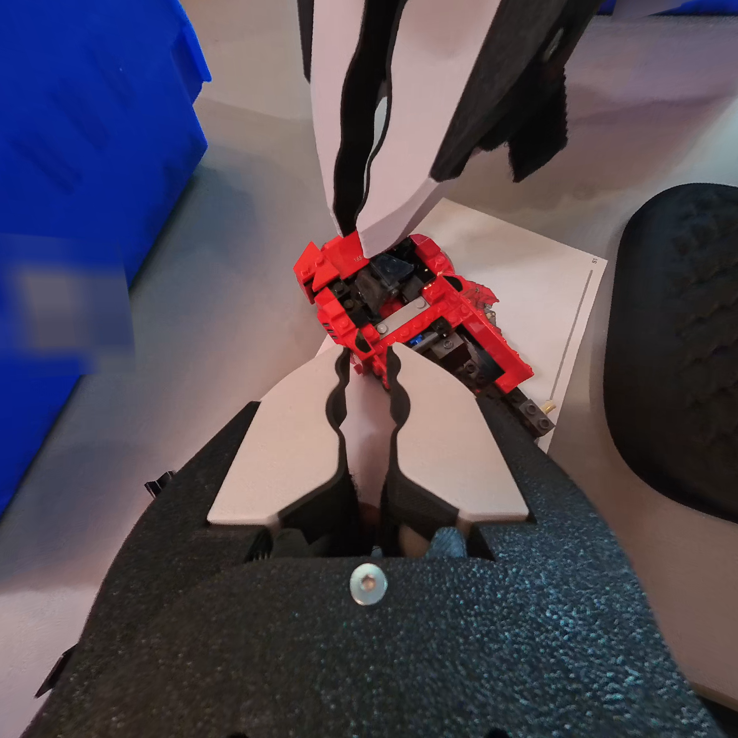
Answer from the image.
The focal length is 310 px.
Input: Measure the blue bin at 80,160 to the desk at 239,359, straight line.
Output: 0.102 meters.
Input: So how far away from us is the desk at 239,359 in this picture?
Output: 0.167 meters.
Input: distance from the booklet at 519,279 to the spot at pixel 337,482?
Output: 0.164 meters.
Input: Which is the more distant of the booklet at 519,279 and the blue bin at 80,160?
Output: The booklet.
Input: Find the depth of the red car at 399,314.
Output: 0.155 meters.
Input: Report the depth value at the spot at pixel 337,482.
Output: 0.071 meters.
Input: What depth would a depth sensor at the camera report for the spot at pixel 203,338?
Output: 0.170 meters.
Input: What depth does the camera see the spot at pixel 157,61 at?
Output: 0.144 meters.
